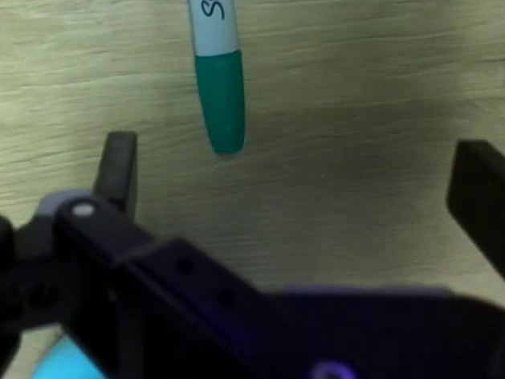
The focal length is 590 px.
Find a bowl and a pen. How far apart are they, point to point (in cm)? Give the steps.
Bowl: at (68, 368), depth: about 32.3 cm
Pen: at (212, 6), depth: about 27.5 cm
Gap in the image plane: about 20.5 cm
Depth gap = 32.3 - 27.5 = 4.8 cm
Distance = sqrt(gap in the image plane^2 + depth gap^2) = sqrt(20.5^2 + 4.8^2) = 21.1 cm
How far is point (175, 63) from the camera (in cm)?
29.7
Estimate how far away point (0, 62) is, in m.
0.30
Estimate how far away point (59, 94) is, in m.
0.30
